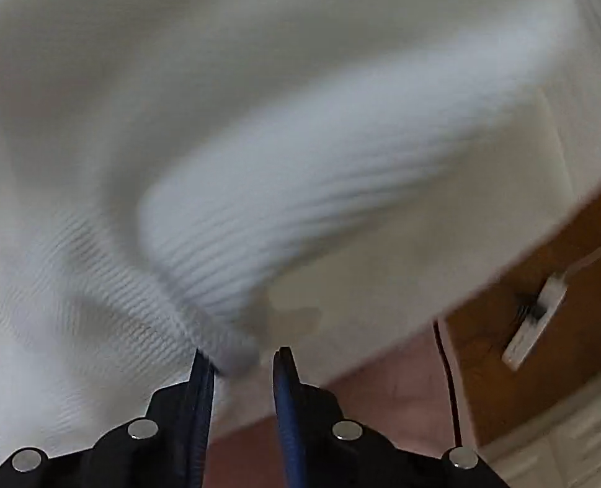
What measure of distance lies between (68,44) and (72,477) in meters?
0.139

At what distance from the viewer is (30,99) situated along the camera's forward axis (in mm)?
116

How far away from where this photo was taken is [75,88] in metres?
0.118

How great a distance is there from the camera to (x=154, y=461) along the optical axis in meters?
0.068

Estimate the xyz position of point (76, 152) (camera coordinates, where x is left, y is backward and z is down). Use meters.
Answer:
(0.080, -0.122, -0.035)

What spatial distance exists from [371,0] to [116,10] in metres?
0.087

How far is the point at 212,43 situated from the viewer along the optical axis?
4.48 inches

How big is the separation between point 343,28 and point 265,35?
2.5 cm

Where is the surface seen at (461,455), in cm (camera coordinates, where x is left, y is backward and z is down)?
(-3.7, -7.1, 4.5)

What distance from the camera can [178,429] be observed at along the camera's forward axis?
7.8 cm

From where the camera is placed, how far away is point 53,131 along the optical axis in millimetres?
121

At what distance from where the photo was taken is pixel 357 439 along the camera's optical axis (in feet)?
0.247

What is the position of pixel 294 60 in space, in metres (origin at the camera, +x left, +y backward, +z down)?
(0.000, -0.115, -0.059)

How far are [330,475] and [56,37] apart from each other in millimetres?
162

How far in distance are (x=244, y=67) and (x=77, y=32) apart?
0.065 m

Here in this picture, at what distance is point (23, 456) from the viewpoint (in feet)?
0.194

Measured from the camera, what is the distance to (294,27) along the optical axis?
113mm
